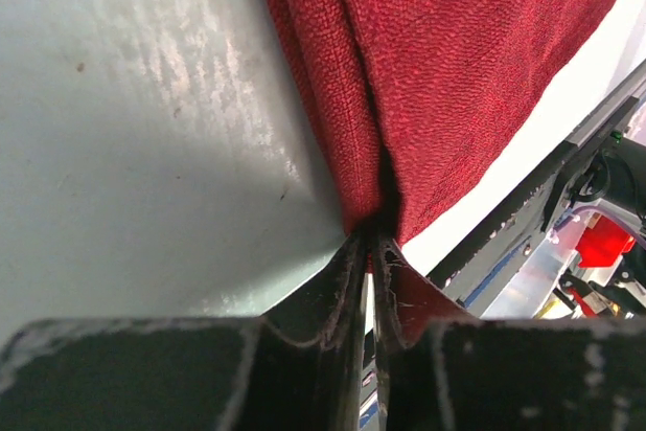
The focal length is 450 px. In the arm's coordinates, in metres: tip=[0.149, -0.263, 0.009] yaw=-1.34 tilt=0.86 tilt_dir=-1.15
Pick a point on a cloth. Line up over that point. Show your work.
Cloth: pixel (436, 20)
Where the gripper would land: (357, 231)
Gap right in the picture ~ 0.024 m
Gap up in the picture ~ 0.066 m
Picture right, in the arm's axes = (cos(yaw), sin(yaw)) = (cos(-1.34), sin(-1.34)) = (0.229, -0.973)
Picture up, in the arm's axes = (-sin(yaw), cos(yaw)) = (0.973, 0.229)
Move = gap right * picture right + gap up * picture up = 0.024 * (0.229, -0.973) + 0.066 * (0.973, 0.229) = (0.070, -0.008) m
New position = tip + move = (0.149, -0.263) + (0.070, -0.008) = (0.219, -0.271) m
Distance to move = sqrt(0.070**2 + (-0.008)**2) = 0.070 m
Lined up before moving (within 0.02 m)? 0.070 >= 0.02, so no
